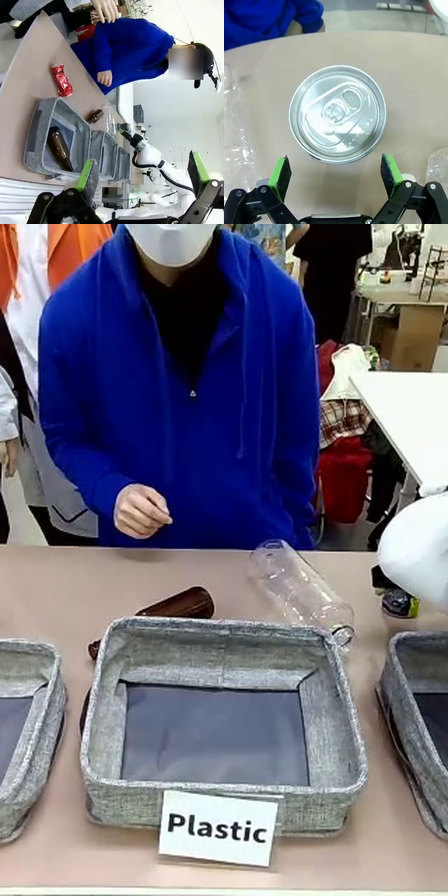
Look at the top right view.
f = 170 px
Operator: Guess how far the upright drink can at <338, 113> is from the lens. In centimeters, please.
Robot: 9.4 cm
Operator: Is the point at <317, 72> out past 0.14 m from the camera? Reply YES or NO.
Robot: NO
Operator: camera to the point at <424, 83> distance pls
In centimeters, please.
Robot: 22.3 cm
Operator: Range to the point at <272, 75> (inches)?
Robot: 10.0 in
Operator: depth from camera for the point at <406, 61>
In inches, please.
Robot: 9.2 in
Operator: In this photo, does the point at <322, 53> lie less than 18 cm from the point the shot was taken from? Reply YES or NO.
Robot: NO
